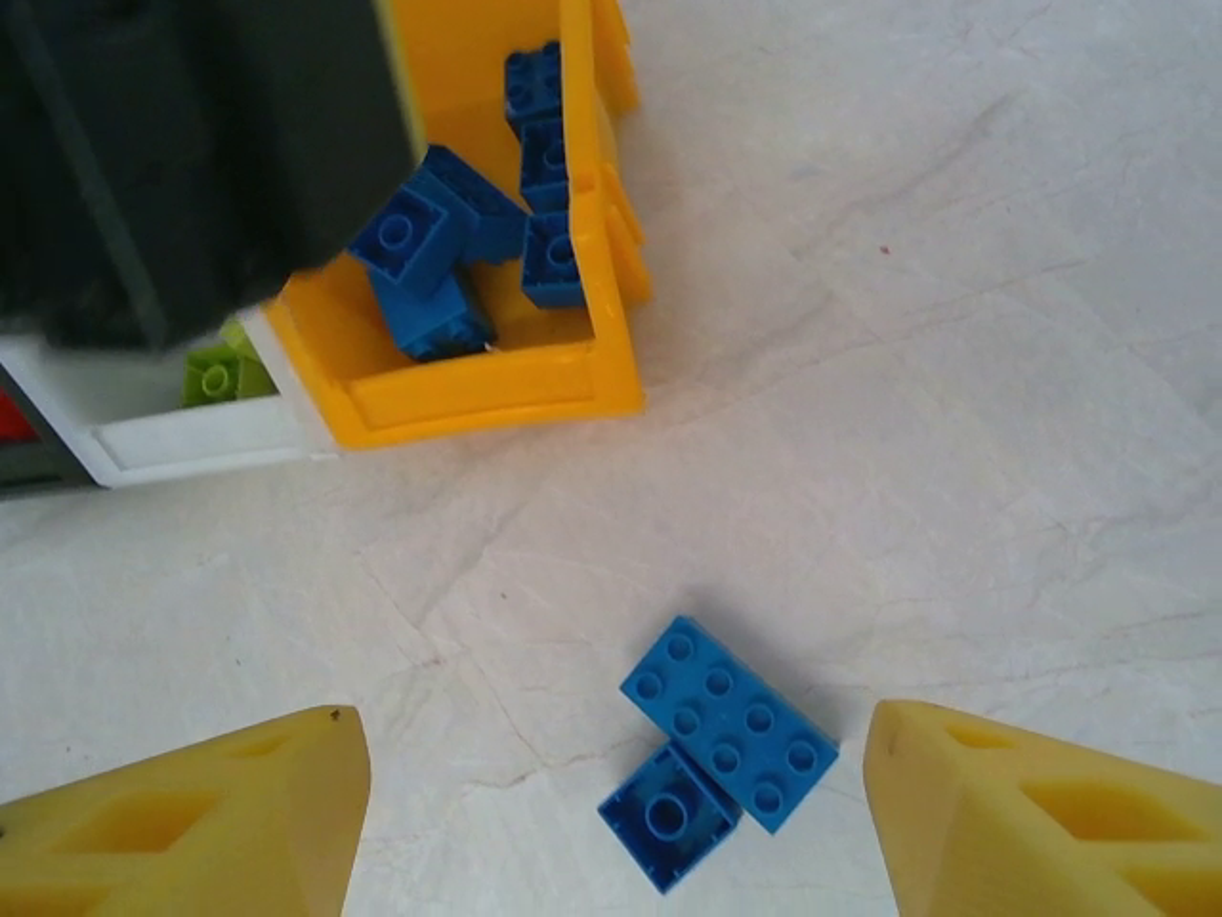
Is the longer blue lego at <757, 746> small enough across to fit a 1.4 cm opening?
1. No
2. Yes
1
Of the small blue lego at <548, 258> and the longer blue lego at <757, 746>, which lies nearer to the camera?
1. the small blue lego
2. the longer blue lego
2
What's the span of the longer blue lego at <757, 746> along its longest direction?
1. 12.2 cm
2. 6.2 cm
3. 23.7 cm
4. 46.4 cm
2
